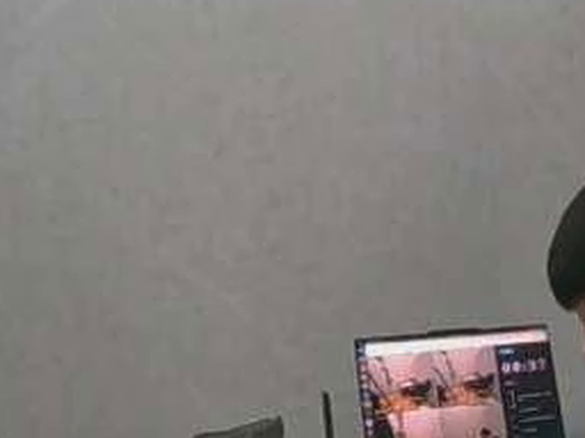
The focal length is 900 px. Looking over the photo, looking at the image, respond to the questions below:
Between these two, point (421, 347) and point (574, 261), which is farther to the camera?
point (421, 347)

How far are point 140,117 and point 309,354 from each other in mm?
511

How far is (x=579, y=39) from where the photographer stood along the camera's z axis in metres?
1.703

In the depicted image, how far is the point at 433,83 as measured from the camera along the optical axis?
5.484 ft

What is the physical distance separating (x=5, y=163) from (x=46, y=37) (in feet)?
0.736

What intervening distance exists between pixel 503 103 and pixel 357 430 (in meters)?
0.672

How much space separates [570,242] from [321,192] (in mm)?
802

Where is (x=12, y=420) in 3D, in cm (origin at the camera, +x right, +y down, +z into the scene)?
(-45.4, 33.6, 158.1)

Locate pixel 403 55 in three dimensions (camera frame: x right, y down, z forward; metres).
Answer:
(0.209, -0.306, 1.669)

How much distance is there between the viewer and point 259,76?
1.645 m

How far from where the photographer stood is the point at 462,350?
1473 mm

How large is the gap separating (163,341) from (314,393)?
0.913ft

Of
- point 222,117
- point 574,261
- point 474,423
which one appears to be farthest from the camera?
point 222,117

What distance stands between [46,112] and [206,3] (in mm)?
332

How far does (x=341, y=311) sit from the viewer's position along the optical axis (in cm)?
163.7

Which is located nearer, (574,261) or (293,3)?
(574,261)

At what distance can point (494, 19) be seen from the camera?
168.8cm

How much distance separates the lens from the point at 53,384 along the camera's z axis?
62.57 inches

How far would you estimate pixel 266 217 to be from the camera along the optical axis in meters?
1.633

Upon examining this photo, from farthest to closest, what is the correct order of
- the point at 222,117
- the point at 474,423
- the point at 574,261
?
the point at 222,117 > the point at 474,423 > the point at 574,261

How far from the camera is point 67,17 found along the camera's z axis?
63.82 inches

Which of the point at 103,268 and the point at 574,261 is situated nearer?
the point at 574,261

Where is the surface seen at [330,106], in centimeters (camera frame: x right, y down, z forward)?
(7.3, -20.7, 165.3)
